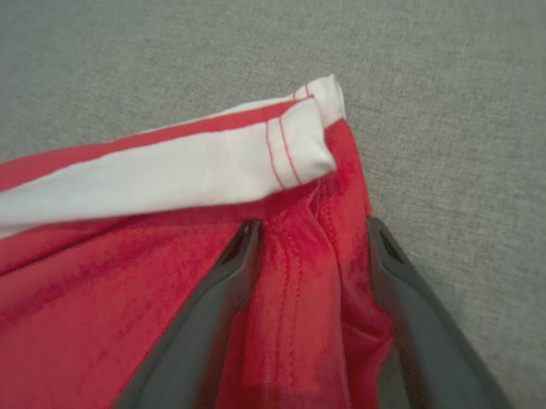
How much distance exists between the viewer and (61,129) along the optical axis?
0.439ft

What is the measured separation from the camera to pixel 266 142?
0.274 ft

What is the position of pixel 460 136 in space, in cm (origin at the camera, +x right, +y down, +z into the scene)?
(6.6, -2.4, 9.2)

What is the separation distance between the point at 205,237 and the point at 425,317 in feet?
0.233

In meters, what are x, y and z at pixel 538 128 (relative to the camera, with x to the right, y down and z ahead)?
(0.092, -0.026, 0.087)

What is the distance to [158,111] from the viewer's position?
0.123 metres

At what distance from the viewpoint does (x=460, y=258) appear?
0.079 metres

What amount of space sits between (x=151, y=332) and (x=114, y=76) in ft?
0.384

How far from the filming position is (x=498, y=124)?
0.296ft

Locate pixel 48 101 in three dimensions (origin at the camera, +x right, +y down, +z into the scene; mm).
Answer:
(-109, -50, 143)

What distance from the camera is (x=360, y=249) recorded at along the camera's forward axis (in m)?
0.087

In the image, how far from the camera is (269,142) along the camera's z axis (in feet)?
0.272

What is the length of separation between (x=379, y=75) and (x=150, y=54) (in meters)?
0.107

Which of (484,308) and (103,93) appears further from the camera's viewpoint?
(103,93)

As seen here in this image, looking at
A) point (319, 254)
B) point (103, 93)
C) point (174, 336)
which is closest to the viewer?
point (174, 336)

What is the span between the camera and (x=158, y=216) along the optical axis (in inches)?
4.05

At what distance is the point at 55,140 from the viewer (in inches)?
5.22

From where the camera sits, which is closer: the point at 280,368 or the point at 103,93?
the point at 280,368

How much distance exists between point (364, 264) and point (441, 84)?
7.6 centimetres

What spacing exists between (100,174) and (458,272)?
0.384 feet

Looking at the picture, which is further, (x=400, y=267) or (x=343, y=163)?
(x=343, y=163)

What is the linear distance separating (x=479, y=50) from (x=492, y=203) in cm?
6.6

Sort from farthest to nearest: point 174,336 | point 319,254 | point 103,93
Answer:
1. point 103,93
2. point 319,254
3. point 174,336
